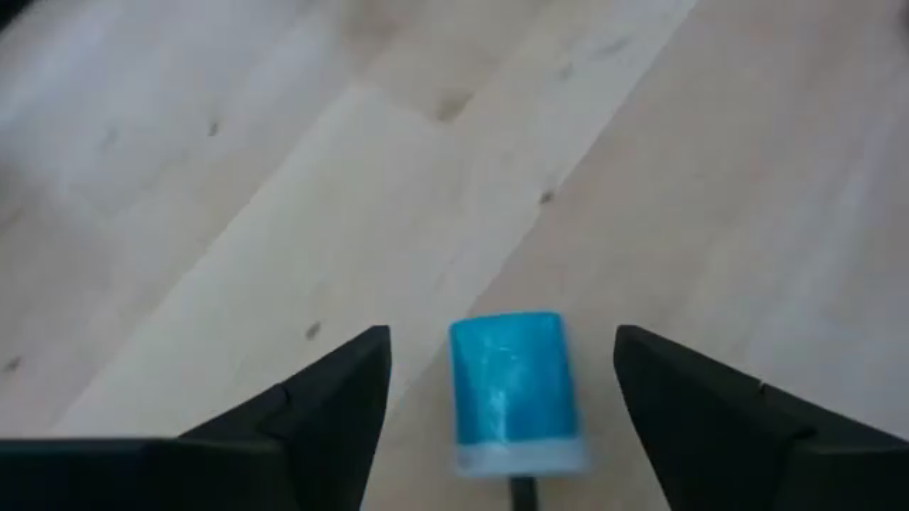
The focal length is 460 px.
Operator: Any idea how wide the small blue roll seen at (516, 386) is in m? Round it. Leave out the unit.
Robot: 0.03
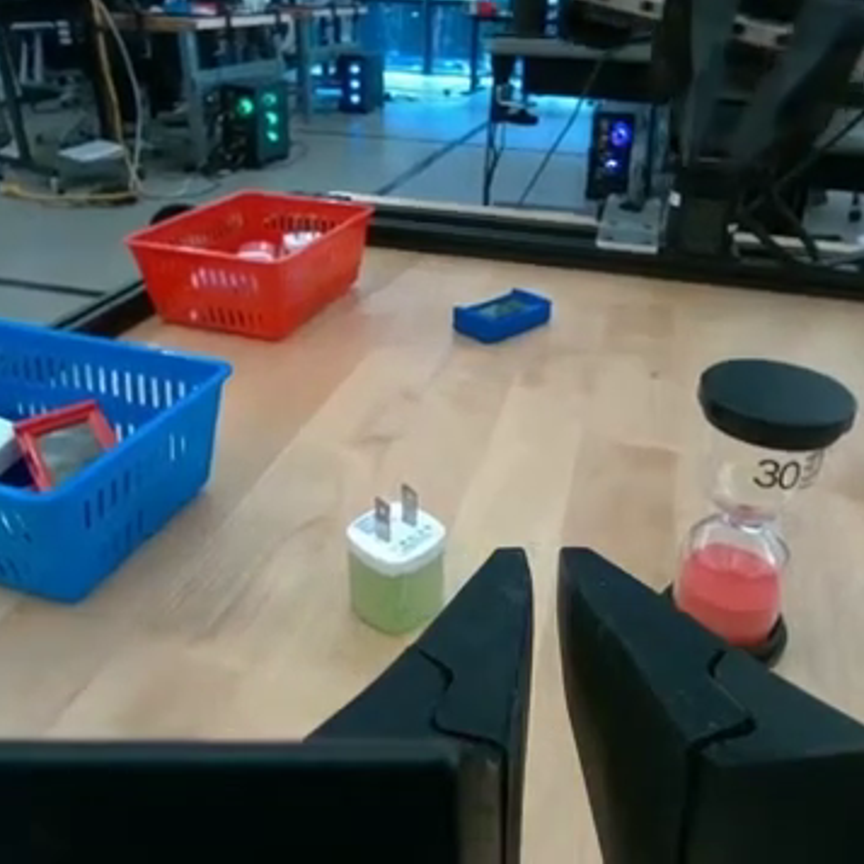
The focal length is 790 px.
Operator: Any idea how wide the plug seen at (395, 565) is in m? Round it. Leave out the unit.
Robot: 0.03
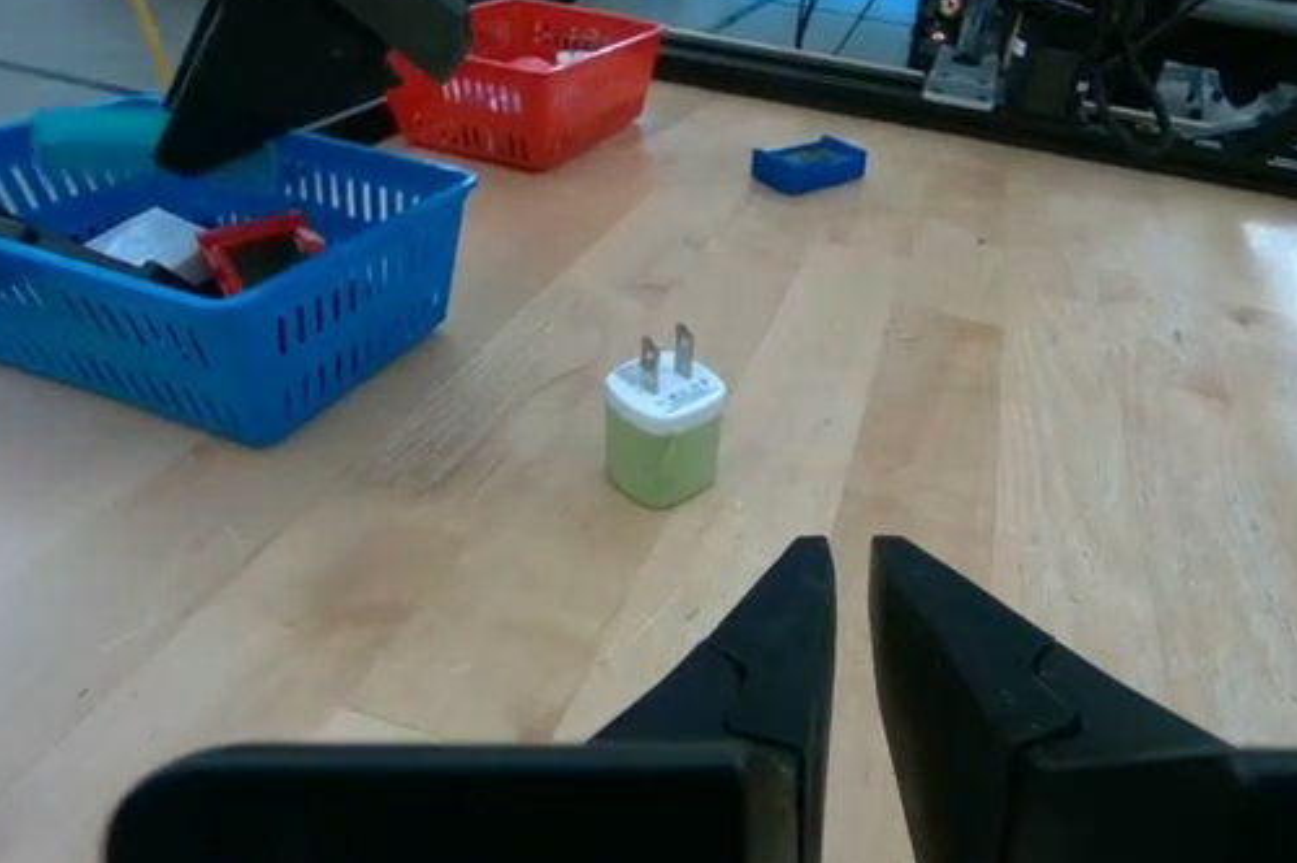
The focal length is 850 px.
Operator: Any idea how wide the white-and-green plug charger seen at (664, 432) is in m? Round it. Leave out the unit.
Robot: 0.03
